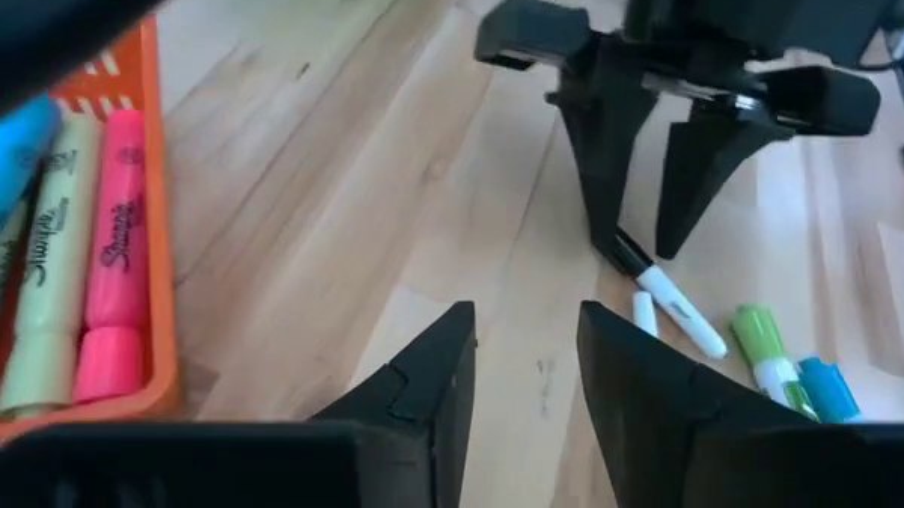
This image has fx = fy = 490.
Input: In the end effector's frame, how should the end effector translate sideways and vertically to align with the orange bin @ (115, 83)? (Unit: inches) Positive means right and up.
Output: -6.3, 1.9
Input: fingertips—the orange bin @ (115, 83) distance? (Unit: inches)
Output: 7.8
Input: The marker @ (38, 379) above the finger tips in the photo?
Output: no
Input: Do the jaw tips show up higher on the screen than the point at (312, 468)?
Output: yes
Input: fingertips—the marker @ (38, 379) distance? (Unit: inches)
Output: 6.0
